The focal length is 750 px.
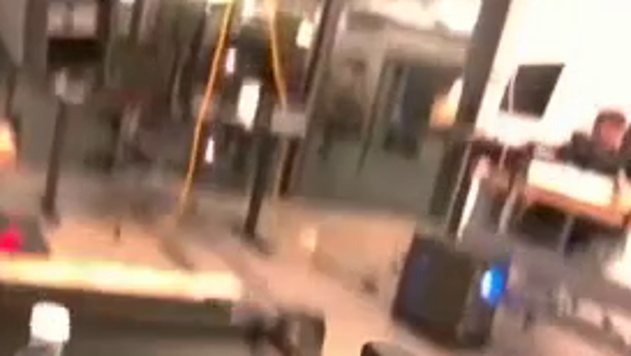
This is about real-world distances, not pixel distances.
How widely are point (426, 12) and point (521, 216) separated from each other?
172.5cm

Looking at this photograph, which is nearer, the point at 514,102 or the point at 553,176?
the point at 553,176

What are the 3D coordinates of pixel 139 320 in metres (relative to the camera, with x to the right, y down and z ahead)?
(-0.169, 0.137, 0.706)

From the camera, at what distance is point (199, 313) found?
2.481 feet

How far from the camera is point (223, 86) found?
14.887ft

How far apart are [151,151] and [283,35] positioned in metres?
1.091

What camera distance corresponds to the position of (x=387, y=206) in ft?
17.126

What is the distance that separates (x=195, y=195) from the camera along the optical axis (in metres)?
4.601

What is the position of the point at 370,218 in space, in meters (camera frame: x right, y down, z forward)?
(0.335, 0.268, 5.049)

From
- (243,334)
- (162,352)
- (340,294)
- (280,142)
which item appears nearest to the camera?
(162,352)

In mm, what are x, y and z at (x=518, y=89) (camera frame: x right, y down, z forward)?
(1011, -444, 4236)

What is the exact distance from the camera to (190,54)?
4.560 m

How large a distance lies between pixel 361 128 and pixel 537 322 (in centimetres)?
174.3

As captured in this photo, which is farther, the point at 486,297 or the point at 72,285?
the point at 486,297

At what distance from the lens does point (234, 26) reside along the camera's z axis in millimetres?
4671

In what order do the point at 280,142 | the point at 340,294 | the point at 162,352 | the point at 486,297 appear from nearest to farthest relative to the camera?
the point at 162,352 < the point at 486,297 < the point at 340,294 < the point at 280,142

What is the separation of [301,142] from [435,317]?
5.665 feet

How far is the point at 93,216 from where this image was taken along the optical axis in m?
4.211

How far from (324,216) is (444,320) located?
1.581m

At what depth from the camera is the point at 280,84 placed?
4.845 m

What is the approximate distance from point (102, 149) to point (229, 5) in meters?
1.153

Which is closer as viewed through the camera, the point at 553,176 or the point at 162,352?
the point at 162,352

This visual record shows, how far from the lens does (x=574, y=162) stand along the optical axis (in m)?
3.863
